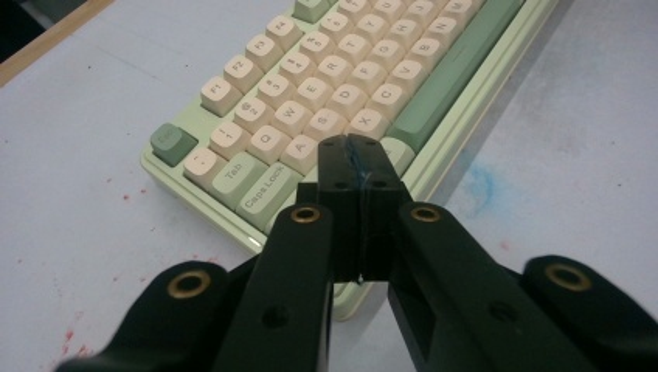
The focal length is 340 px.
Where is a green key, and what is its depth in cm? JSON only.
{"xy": [173, 143], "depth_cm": 17.3}
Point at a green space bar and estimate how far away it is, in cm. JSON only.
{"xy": [412, 127], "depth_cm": 15.7}
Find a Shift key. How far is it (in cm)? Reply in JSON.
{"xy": [261, 202], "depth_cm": 15.2}
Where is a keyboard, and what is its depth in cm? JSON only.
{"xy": [387, 70], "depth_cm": 18.2}
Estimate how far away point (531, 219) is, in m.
0.15
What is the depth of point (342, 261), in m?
0.09
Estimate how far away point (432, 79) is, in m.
0.17
